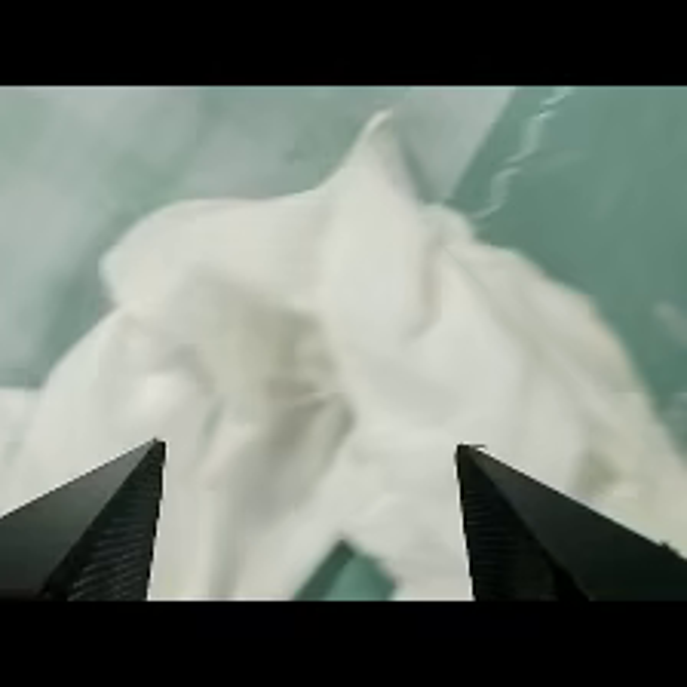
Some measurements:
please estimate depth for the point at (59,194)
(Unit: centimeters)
37.1
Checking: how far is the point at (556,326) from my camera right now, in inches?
13.5
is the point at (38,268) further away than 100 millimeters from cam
Yes.
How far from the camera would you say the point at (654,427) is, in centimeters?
33.3
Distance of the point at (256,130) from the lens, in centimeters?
36.5
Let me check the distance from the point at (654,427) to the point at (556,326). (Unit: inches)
2.5
